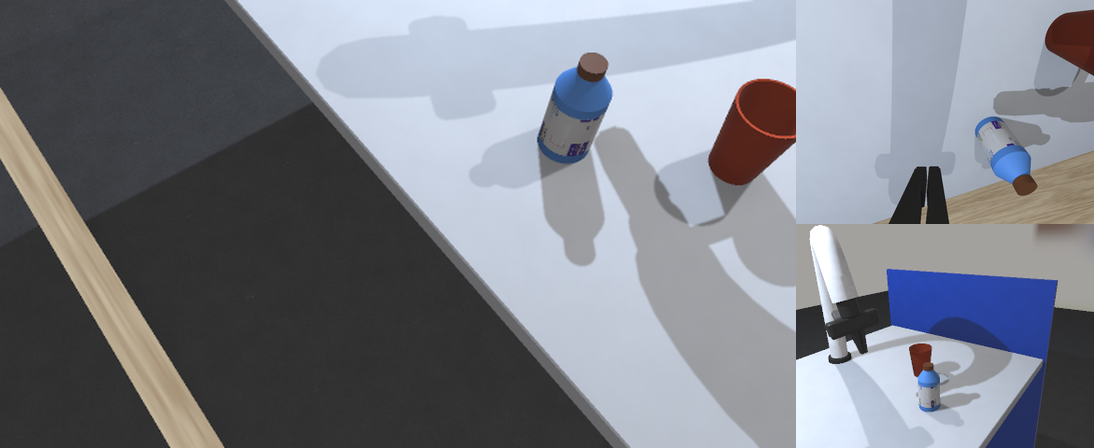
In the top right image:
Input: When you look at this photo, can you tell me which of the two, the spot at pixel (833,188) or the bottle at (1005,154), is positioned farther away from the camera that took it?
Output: Probably the spot at pixel (833,188).
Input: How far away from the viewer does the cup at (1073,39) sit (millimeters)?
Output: About 208 mm from the camera.
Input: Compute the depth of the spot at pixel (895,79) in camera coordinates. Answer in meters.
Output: Estimated at 0.259 m.
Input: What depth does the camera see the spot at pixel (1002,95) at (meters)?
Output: Around 0.308 m.
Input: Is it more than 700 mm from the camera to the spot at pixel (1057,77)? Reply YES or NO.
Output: NO
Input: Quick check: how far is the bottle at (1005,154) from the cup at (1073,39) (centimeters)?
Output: roughly 17.5 cm
